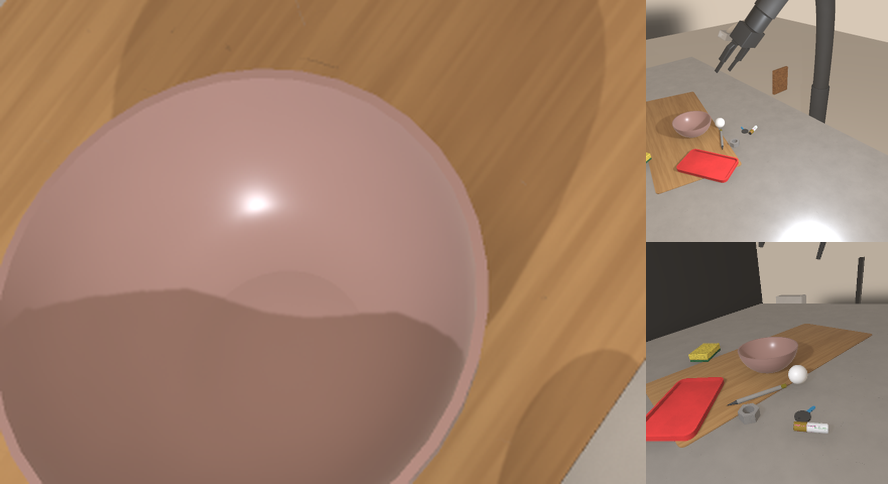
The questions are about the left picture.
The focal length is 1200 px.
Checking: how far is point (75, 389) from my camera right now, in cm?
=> That's 36.2 cm.
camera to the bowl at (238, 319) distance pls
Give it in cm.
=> About 38.1 cm from the camera.
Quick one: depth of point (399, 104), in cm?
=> Close to 40.0 cm.
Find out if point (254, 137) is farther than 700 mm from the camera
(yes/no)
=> no
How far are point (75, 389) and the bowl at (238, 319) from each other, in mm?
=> Estimated: 56 mm.
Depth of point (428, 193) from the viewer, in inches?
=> That's 13.5 in.
